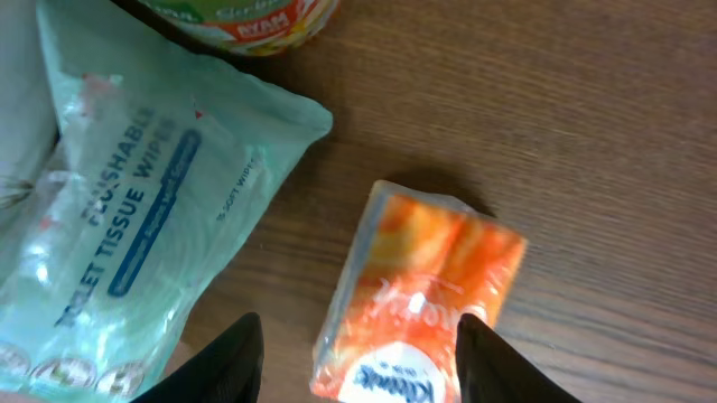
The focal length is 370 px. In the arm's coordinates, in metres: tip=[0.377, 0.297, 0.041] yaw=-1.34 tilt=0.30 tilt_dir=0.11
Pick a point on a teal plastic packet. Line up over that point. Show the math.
Teal plastic packet: pixel (187, 136)
Going straight down, the gripper lands at: (352, 307)
Gap right in the image ≈ -0.044 m
Gap up in the image ≈ 0.052 m
Image right, in the arm's axes = (cos(yaw), sin(yaw)) = (cos(-1.34), sin(-1.34)) = (0.229, -0.973)
Image up, in the arm's axes = (-sin(yaw), cos(yaw)) = (0.973, 0.229)
Move = gap right * image right + gap up * image up = -0.044 * (0.229, -0.973) + 0.052 * (0.973, 0.229) = (0.041, 0.055) m
Target = tip + move = (0.377, 0.297) + (0.041, 0.055) = (0.418, 0.352) m
Distance to move = sqrt(0.041^2 + 0.055^2) = 0.069 m
Lined up to begin with (within 0.02 m)? 0.069 >= 0.02, so no
